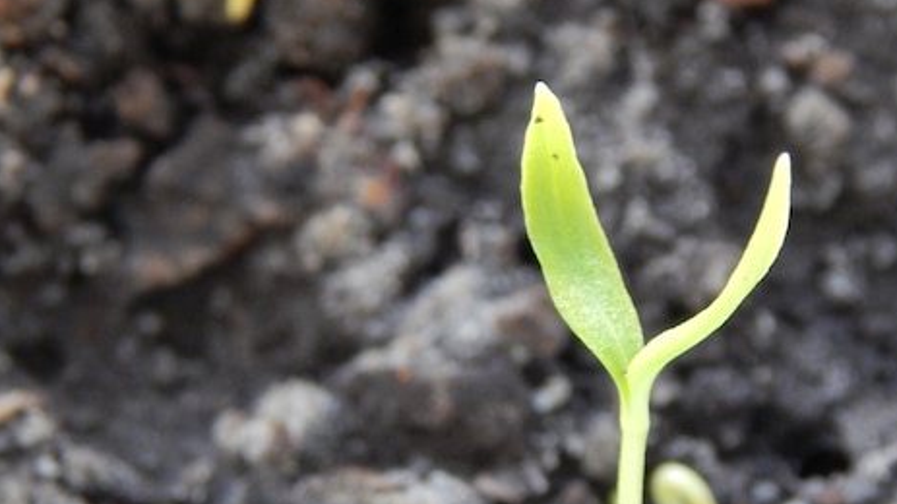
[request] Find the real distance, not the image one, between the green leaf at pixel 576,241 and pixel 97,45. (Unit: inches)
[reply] 2.4 in.
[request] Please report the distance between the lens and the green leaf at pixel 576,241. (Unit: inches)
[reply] 5.2 in.
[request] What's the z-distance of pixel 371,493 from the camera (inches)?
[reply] 6.2 in.
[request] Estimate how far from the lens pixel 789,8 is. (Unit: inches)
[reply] 7.1 in.
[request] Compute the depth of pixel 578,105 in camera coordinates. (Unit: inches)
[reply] 6.9 in.
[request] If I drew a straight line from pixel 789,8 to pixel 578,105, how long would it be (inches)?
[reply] 0.8 in.
